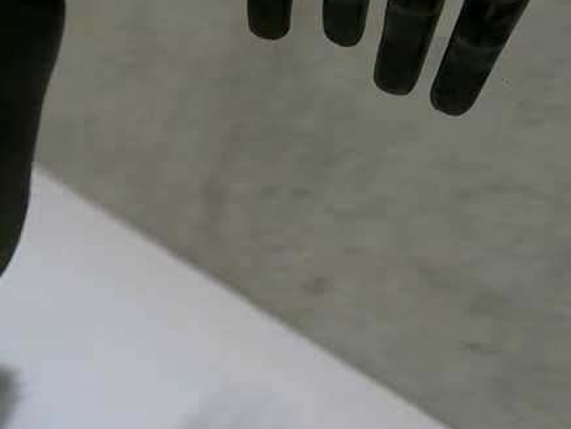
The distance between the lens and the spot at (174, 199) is 72.2 cm.
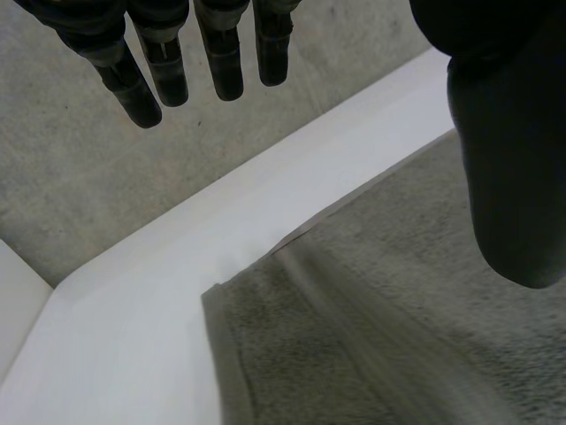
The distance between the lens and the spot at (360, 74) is 66.6 cm.
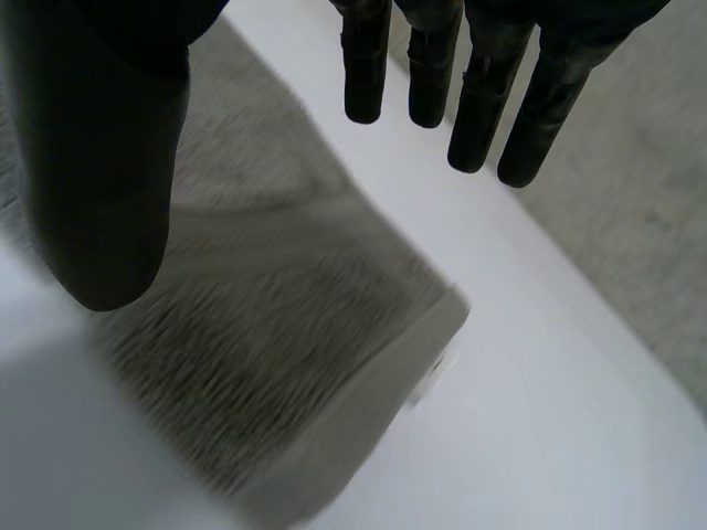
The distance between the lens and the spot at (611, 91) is 51.3 cm.
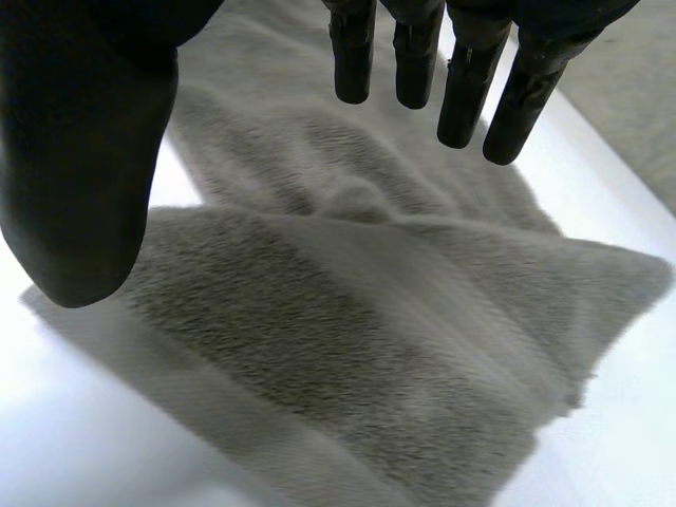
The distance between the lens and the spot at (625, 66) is 65.8 cm.
